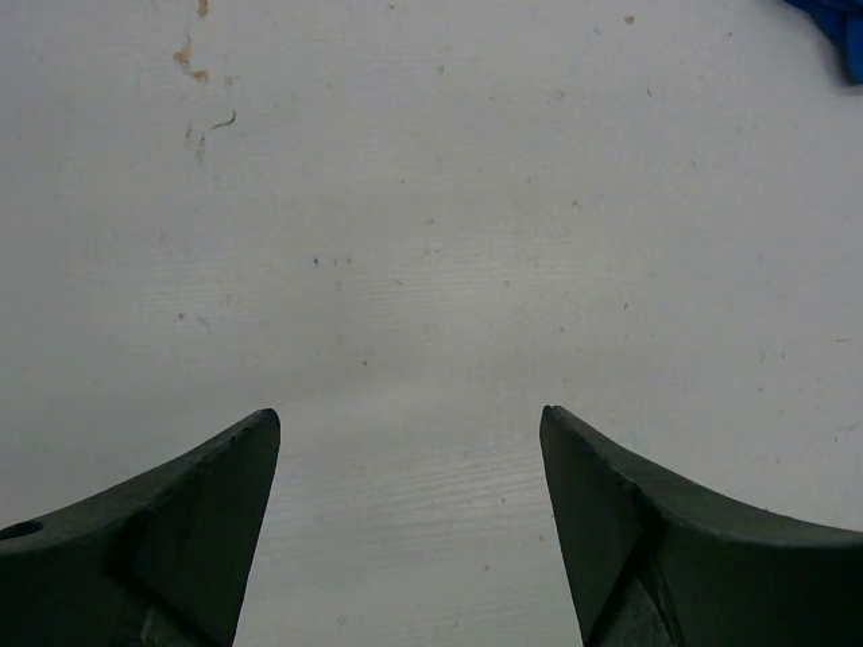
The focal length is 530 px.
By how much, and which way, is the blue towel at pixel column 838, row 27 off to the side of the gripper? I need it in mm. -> right by 272
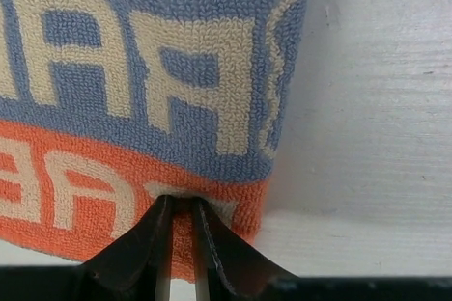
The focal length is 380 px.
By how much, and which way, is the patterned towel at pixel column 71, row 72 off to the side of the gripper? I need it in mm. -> left by 36
